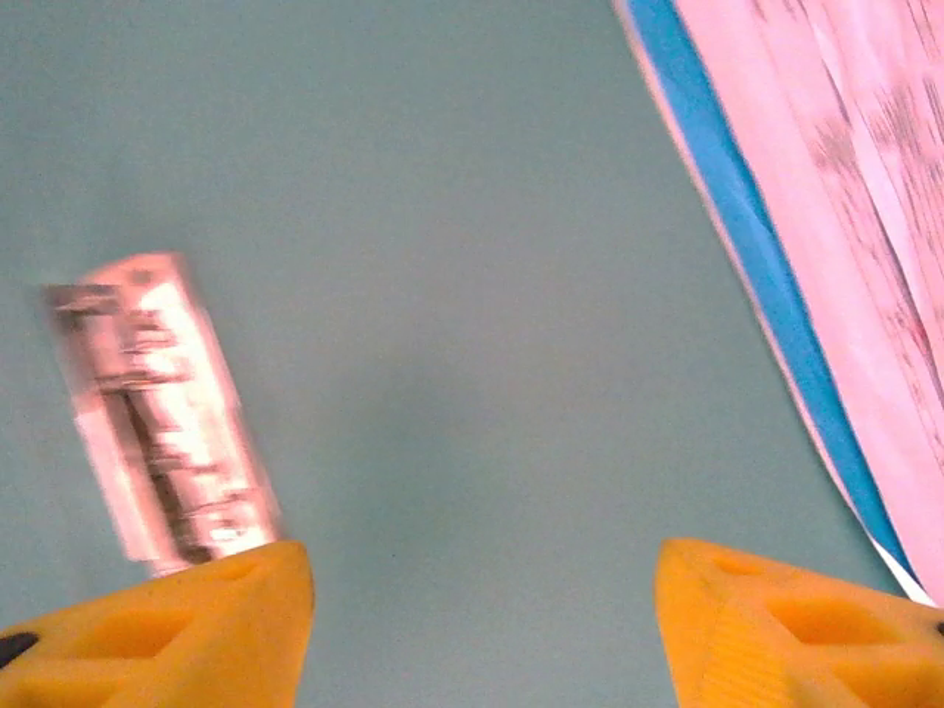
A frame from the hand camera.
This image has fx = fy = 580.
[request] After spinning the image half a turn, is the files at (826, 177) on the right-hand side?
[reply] no
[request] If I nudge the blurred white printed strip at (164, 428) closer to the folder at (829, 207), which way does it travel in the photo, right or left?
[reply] right
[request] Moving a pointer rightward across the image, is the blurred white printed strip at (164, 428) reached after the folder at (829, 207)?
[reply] no
